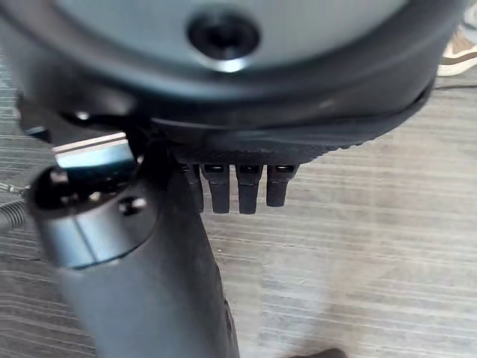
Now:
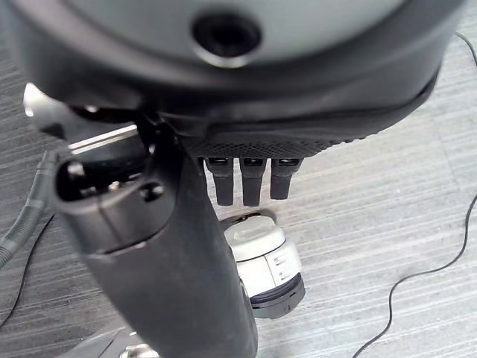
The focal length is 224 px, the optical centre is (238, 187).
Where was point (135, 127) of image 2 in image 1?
moved
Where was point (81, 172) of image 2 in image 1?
on the gripper
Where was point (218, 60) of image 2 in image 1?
moved
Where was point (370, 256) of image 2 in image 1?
[445, 319]
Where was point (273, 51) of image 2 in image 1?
moved
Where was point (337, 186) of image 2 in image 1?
[427, 235]
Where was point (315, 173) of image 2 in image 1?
[407, 213]
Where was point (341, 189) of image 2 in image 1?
[431, 239]
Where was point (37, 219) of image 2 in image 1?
hidden
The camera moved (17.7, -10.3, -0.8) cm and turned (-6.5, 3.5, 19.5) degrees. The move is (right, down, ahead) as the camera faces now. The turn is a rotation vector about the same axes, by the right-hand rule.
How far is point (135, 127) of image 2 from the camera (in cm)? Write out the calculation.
Same point in image 1: it moved, so can't triangulate
Depth by eye ≈ 5.3 cm
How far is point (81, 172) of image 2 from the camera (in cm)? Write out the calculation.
Same point in image 1: it moves with the camera, so can't triangulate
Depth by eye ≈ 5.5 cm
